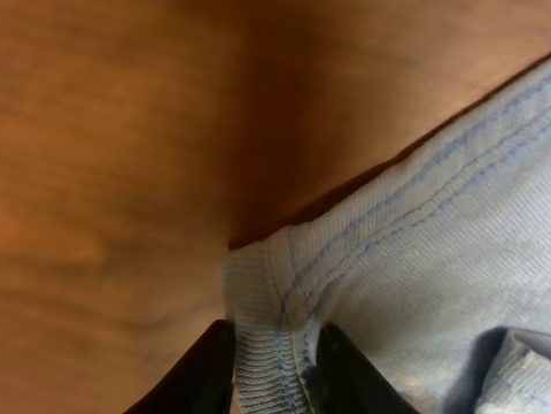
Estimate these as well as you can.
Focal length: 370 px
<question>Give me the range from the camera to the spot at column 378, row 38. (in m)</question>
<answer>0.076 m</answer>
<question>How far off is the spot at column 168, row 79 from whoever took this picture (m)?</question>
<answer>0.085 m</answer>
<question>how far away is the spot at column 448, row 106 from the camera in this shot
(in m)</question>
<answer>0.078 m</answer>
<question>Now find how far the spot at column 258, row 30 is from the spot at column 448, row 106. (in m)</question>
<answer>0.043 m</answer>
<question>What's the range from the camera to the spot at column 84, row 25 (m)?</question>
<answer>0.084 m</answer>
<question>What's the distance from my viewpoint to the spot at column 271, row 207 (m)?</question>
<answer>0.090 m</answer>
